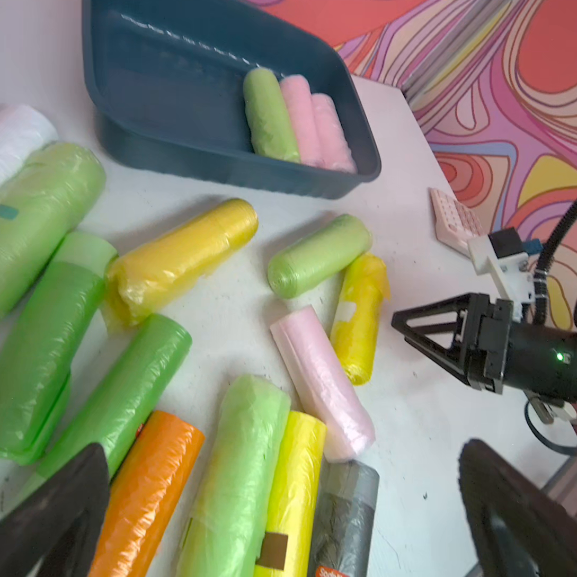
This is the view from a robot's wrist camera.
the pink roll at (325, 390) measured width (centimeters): 5
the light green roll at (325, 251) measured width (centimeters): 5
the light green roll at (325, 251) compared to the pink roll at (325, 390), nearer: pink roll
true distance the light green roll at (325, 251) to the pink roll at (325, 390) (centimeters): 14
